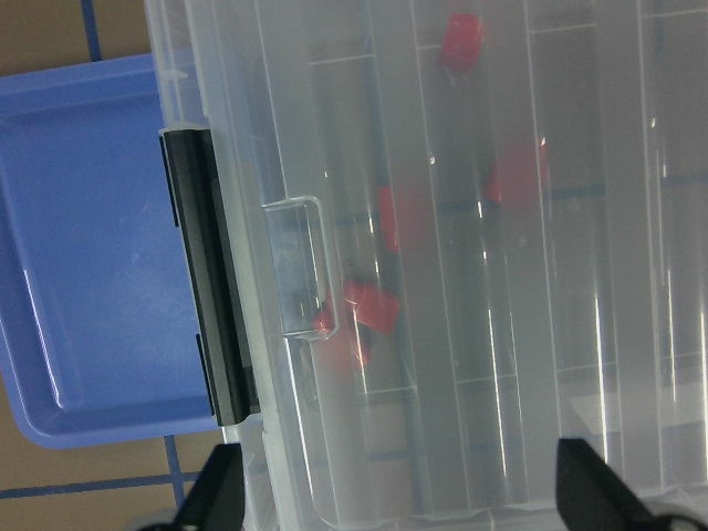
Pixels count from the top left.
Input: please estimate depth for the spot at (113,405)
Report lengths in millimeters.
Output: 487
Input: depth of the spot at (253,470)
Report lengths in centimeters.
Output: 32.0
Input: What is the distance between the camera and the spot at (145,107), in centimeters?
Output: 43.9
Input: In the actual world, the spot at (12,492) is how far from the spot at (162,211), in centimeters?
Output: 32.9
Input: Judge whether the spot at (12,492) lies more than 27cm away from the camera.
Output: Yes
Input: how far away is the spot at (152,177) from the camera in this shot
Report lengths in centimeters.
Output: 44.9
